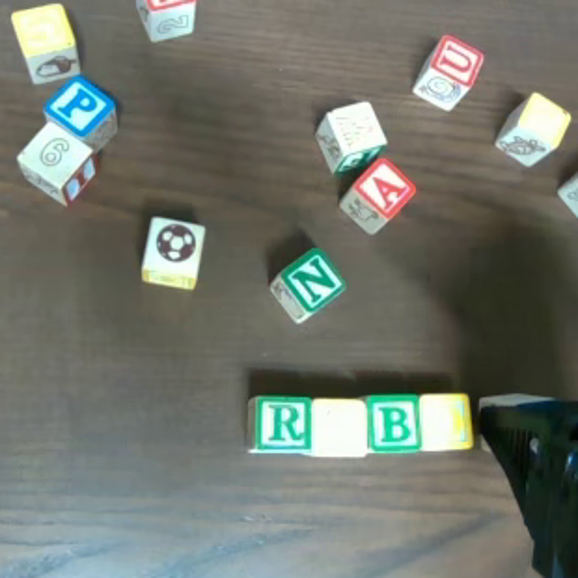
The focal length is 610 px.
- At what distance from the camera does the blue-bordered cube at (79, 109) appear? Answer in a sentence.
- The distance from the camera to the blue-bordered cube at (79, 109) is 0.339 m.
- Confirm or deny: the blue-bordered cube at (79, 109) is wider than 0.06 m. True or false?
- false
